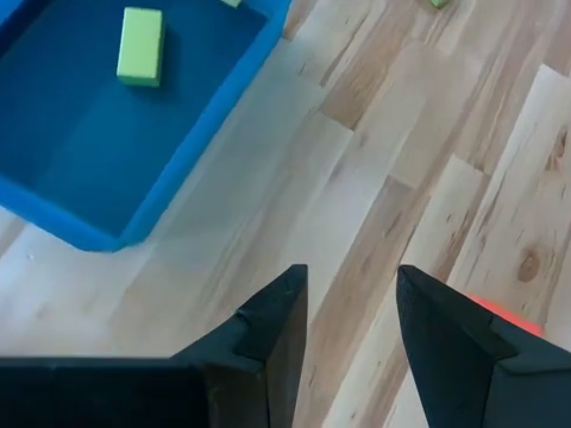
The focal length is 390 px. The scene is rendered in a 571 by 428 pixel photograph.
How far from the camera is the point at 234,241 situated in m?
0.314

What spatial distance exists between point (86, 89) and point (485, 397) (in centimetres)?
35.5

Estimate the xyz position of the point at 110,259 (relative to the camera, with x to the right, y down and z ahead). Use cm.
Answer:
(-13.2, 3.5, 30.5)

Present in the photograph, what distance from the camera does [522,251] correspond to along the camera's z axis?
32.9cm

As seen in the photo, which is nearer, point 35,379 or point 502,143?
point 35,379

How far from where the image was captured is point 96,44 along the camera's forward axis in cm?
33.5

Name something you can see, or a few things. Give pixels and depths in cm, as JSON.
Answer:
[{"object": "blue tray", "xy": [94, 155], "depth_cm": 31.8}]

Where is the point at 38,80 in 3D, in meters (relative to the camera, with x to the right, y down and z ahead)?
(-0.194, -0.106, 0.324)

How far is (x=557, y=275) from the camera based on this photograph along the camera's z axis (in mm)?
327

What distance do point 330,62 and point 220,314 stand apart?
0.240 meters

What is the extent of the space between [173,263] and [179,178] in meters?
0.066

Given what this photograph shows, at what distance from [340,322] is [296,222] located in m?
0.089

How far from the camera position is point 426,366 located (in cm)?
8.2

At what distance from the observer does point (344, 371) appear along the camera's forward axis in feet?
0.991

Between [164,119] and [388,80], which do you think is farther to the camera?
[388,80]

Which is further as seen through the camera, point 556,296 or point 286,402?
point 556,296

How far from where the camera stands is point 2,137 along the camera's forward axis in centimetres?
31.3

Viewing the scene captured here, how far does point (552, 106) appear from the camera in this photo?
1.184ft
